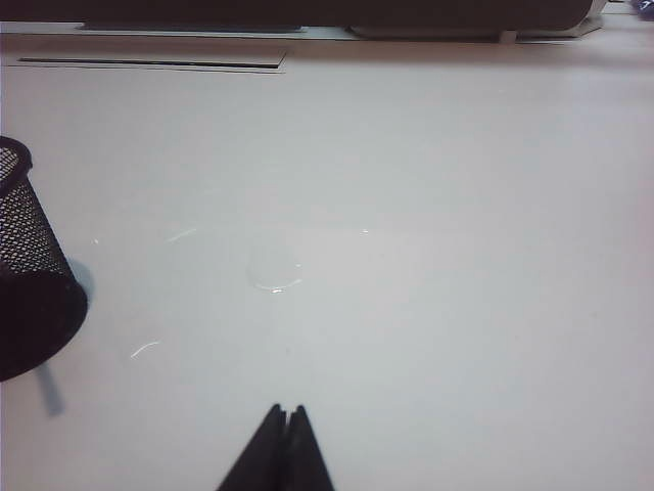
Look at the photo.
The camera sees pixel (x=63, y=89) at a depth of 57 cm.
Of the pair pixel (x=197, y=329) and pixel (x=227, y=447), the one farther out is pixel (x=197, y=329).
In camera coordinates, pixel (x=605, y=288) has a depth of 29 cm.
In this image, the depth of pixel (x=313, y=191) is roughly 38 cm.
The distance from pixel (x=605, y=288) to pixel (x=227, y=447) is 24 cm.
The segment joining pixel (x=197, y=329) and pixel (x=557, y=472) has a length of 19 cm.
